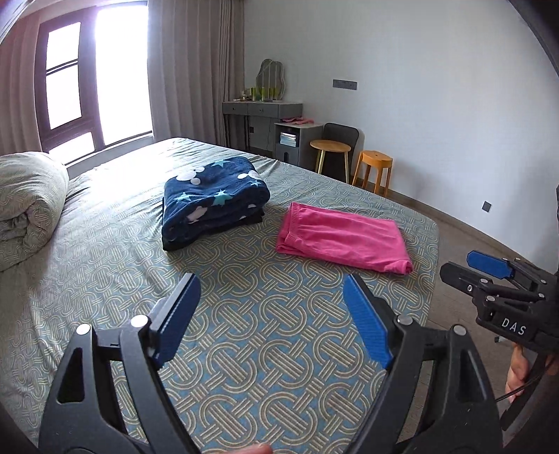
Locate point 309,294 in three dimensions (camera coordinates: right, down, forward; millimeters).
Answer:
(52, 116, 359)

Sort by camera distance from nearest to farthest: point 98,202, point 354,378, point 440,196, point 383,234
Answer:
point 354,378 → point 383,234 → point 98,202 → point 440,196

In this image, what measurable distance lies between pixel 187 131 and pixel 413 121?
7.140 feet

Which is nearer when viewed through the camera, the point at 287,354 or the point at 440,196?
the point at 287,354

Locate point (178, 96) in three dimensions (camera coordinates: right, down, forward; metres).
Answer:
(-1.003, -1.303, 1.697)

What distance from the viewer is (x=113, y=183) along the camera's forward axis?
729 mm

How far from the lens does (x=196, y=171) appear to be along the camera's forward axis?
0.542 metres

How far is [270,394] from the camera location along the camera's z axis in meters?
0.217

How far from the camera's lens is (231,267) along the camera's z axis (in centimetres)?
41.0

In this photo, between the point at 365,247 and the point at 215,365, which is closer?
the point at 215,365

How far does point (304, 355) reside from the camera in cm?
26.8

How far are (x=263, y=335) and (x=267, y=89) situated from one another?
235.1 cm

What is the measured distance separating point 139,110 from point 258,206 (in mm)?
2043

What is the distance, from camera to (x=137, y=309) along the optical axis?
1.027 feet

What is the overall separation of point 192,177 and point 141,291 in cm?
31.3

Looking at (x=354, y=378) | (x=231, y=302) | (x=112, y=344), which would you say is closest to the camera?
(x=112, y=344)

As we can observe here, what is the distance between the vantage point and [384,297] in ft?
1.119

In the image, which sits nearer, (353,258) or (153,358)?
(153,358)

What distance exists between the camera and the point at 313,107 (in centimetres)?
185.0

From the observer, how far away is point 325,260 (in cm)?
42.3

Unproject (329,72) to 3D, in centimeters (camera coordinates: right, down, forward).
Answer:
(46.5, -137.8, 153.6)

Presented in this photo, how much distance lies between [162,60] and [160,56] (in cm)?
5.0

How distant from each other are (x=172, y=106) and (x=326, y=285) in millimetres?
2188
